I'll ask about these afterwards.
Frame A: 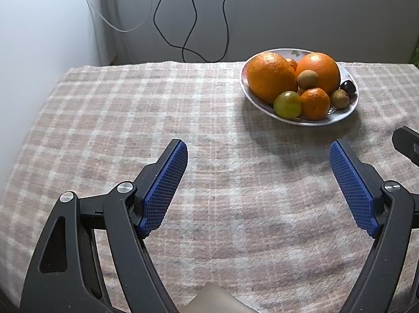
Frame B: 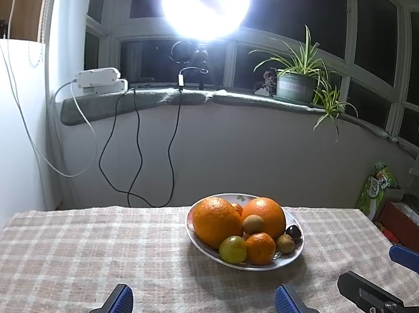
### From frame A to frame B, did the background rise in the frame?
No

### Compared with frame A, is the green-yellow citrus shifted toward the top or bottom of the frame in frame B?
Bottom

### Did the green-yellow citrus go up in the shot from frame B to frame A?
Yes

